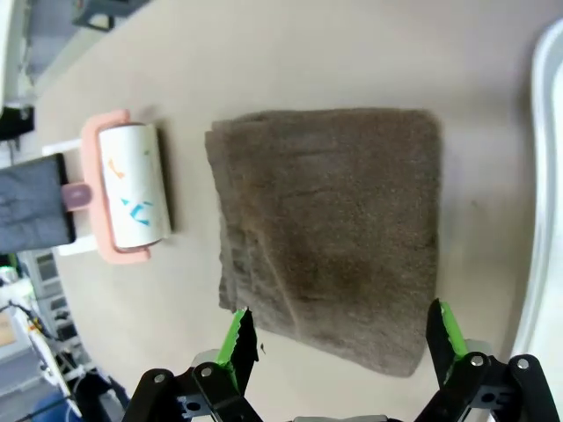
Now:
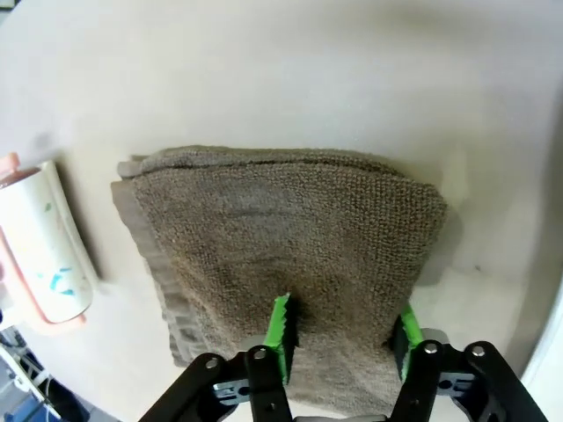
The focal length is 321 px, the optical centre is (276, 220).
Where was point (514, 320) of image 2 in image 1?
[515, 261]
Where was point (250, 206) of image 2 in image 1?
[303, 146]
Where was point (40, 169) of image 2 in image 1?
[145, 124]
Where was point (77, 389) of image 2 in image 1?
[111, 367]
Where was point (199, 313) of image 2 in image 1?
[251, 245]
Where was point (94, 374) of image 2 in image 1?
[135, 342]
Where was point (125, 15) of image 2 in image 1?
[230, 21]
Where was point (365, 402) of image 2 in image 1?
[382, 346]
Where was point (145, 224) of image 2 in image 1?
[225, 163]
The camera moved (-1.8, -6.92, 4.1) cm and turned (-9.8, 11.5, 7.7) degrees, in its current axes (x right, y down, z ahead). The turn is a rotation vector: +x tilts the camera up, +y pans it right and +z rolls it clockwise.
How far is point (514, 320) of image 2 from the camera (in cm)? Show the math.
In image 1: (515, 261)
Lens distortion: too large to triangulate
Depth ≈ 12.3 cm
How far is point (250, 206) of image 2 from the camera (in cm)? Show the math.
In image 1: (303, 146)
Lens distortion: small
Without the rotation = (303, 146) rotated by (9.8, -11.5, -7.7) degrees = (223, 86)
Parallax in y = 86 - 206 = -120 px
Pixels from centre = 86 - 220 = -134 px
Depth = (focal length · move down - pixels from centre · move ahead) / parallax = (321 · (-6.92) - (-134) · 4.1) / (-120) = (-2221.32 - (-549.4)) / (-120) = -1671.92 / (-120) = 13.9 cm
